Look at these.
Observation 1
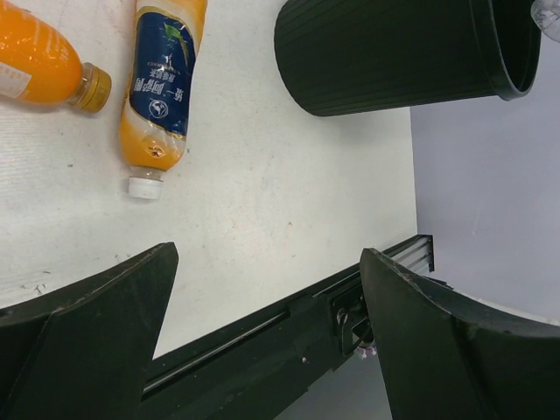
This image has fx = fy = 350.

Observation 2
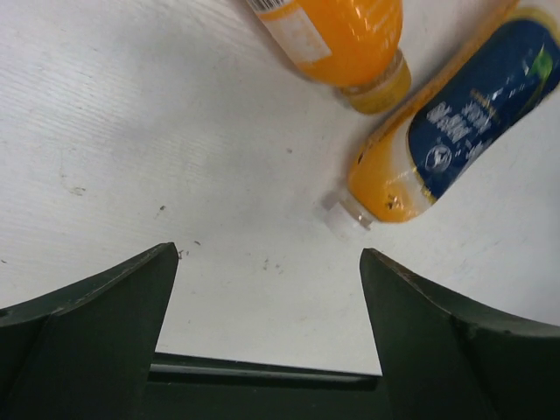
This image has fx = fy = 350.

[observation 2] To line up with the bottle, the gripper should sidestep right.
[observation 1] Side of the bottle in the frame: left.
